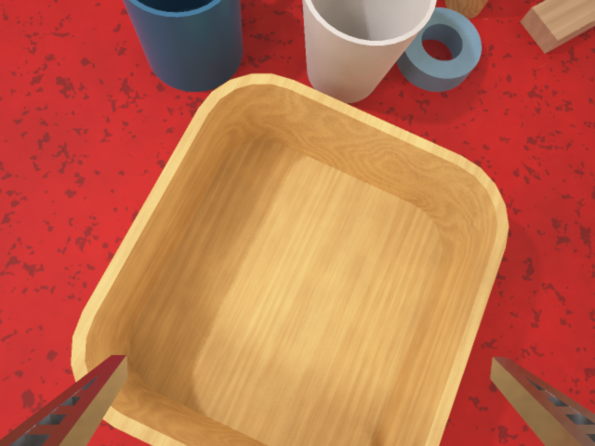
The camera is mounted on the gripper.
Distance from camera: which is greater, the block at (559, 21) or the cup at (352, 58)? the block
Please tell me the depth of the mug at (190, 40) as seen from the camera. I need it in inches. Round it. 11 in
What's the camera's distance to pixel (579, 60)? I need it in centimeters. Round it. 37 cm
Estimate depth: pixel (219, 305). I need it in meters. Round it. 0.30 m
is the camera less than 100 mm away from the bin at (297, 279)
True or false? false
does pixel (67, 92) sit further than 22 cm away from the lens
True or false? true
